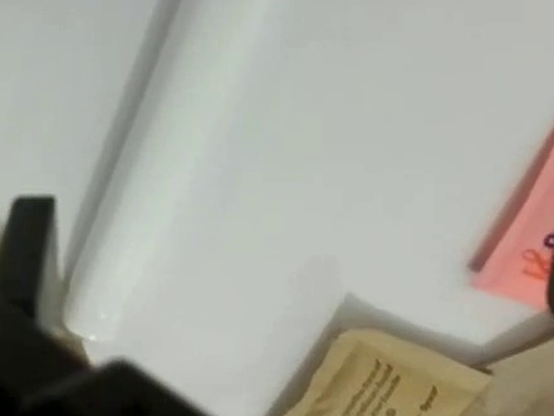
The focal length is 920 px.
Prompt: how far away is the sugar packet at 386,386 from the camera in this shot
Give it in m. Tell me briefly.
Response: Estimated at 0.261 meters.

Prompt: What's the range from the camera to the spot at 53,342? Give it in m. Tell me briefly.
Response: About 0.111 meters.

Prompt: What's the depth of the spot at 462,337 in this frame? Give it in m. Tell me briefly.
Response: It's roughly 0.265 meters from the lens.

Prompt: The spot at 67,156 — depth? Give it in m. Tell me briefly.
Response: Its depth is about 0.213 meters.

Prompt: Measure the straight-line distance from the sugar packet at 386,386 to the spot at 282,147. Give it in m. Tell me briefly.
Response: They're about 0.076 meters apart.

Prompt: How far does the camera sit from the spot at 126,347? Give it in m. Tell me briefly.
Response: About 0.240 meters.

